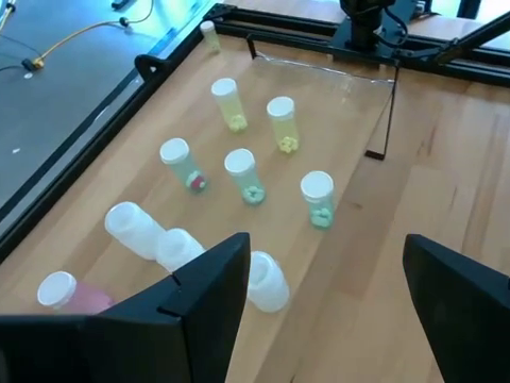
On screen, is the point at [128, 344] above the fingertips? no
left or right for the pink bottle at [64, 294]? left
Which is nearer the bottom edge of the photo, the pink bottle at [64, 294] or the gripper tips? the pink bottle at [64, 294]
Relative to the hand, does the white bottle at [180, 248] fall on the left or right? left
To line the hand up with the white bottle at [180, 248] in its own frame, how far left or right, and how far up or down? left 10.2 cm, down 7.7 cm
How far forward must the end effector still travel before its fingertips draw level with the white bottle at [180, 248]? 14.3 cm
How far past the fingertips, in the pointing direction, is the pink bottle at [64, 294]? 12.1 cm
